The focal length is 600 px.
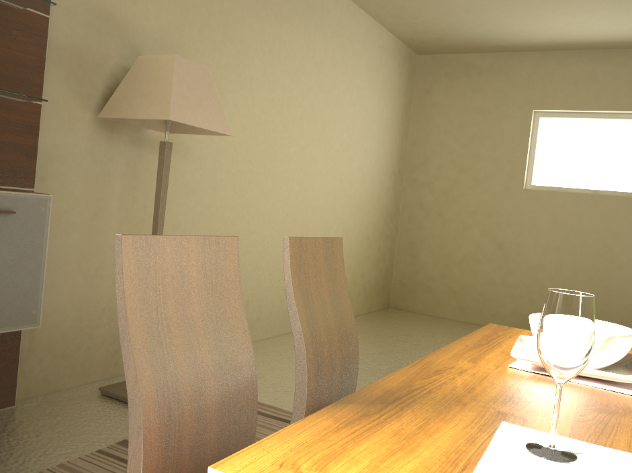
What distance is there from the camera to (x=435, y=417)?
95 centimetres

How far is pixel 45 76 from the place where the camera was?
285cm

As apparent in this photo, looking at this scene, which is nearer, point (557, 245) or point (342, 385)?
point (342, 385)

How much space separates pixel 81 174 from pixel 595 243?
4976mm

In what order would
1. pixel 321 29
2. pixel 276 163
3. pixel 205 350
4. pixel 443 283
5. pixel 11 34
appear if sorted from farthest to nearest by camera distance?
pixel 443 283 > pixel 321 29 > pixel 276 163 > pixel 11 34 > pixel 205 350

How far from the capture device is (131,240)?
3.64ft

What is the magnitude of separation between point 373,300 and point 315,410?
5052 millimetres

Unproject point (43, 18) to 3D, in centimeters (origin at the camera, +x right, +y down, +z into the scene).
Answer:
(-126, -101, 276)

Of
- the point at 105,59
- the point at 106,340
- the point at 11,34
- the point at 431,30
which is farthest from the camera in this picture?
the point at 431,30

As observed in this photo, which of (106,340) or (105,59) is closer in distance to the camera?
(105,59)

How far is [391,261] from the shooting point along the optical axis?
697 centimetres

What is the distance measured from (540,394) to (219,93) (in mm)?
3253

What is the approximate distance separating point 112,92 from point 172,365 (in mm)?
2432

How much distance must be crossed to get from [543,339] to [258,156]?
12.3 feet

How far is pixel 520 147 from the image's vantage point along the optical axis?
6345 millimetres

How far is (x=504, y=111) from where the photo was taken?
6431 mm

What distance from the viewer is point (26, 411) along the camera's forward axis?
111 inches

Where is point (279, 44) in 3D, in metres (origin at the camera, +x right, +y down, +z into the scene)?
(-0.28, -1.45, 4.48)

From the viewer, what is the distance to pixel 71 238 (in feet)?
10.1

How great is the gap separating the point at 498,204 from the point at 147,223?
4181mm

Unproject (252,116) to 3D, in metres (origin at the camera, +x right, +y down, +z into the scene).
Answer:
(-0.46, -0.87, 4.30)

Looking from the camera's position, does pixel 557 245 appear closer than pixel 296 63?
No

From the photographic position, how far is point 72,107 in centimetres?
300
